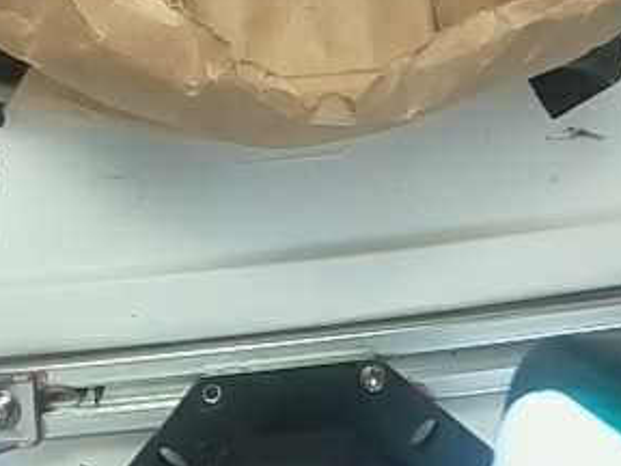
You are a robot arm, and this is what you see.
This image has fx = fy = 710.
Distance from point (479, 206) to the white board @ (277, 208) (centimetres)? Round it. Leave out the unit.

8

Distance from point (389, 193) to point (570, 251) (centimetres)? Round it. Leave out the unit.

7

Distance from point (609, 124) to point (199, 212) (centimetres)? Round it. Leave out the unit.

17

